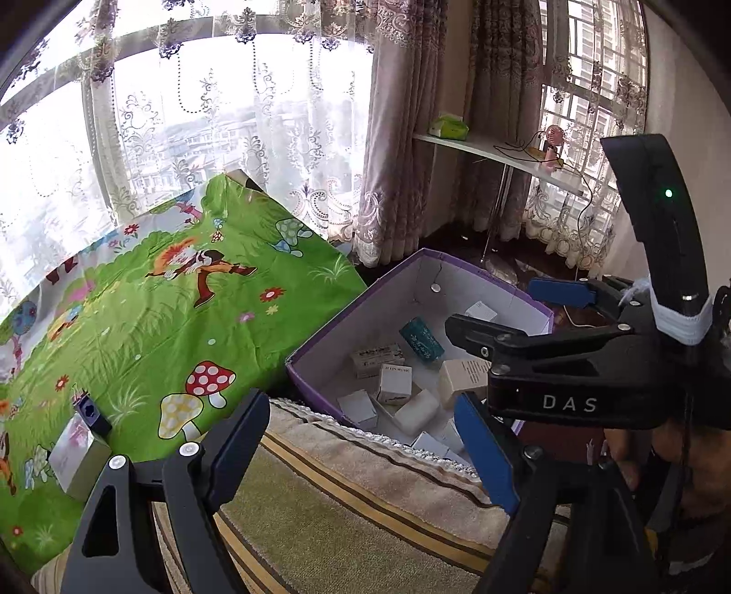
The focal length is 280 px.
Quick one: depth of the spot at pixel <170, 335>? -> 320 millimeters.
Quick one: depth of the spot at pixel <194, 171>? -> 605 millimeters.
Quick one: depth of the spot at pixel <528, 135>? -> 1058 millimeters.
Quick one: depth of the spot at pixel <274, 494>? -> 131 millimeters.
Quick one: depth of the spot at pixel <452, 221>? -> 1675 millimeters.
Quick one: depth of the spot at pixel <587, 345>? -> 83 millimeters.
